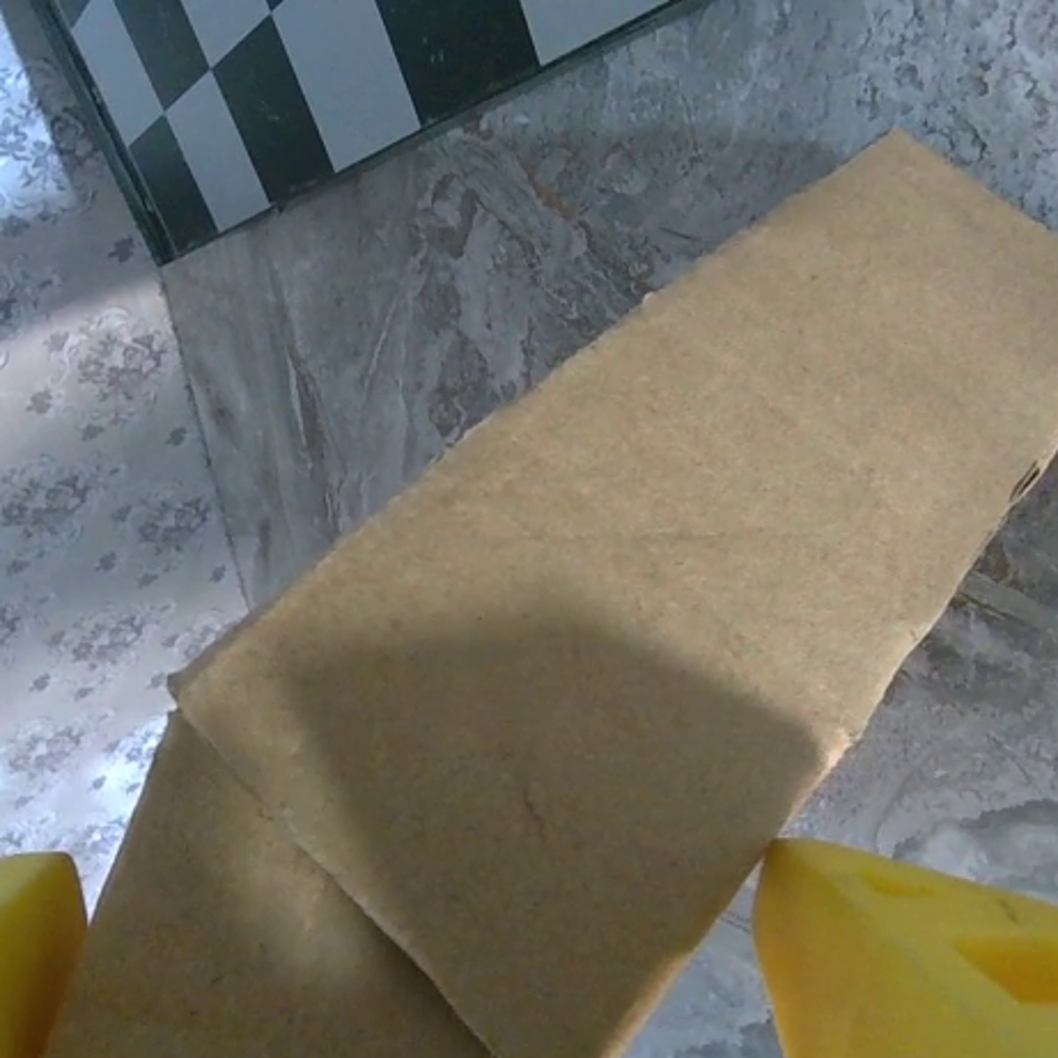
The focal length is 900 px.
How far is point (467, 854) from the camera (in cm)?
8.1
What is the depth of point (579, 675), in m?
0.089
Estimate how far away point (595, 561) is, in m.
0.094
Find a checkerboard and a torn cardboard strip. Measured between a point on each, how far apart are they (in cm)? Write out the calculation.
Checkerboard: at (237, 104), depth: about 25.2 cm
Torn cardboard strip: at (538, 712), depth: about 8.7 cm
Difference in the image plane: about 15.5 cm
Depth difference = 25.2 - 8.7 = 16.5 cm
Straight-line distance = sqrt(difference in the image plane^2 + depth difference^2) = sqrt(15.5^2 + 16.5^2) = 22.6 cm
